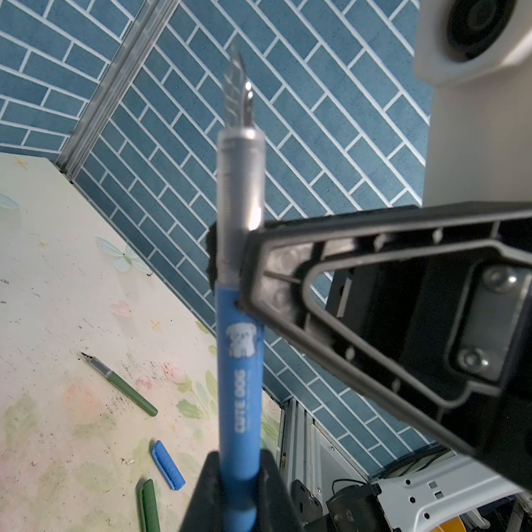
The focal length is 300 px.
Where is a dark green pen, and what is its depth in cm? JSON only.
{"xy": [108, 373], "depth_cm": 39.0}
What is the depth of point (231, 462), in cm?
7.4
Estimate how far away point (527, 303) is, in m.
0.073
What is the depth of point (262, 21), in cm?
52.7
